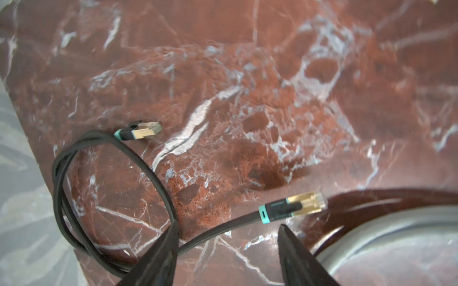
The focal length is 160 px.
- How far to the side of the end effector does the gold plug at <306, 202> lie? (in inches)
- right 2 in
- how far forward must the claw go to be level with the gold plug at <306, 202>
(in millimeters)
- 15 mm
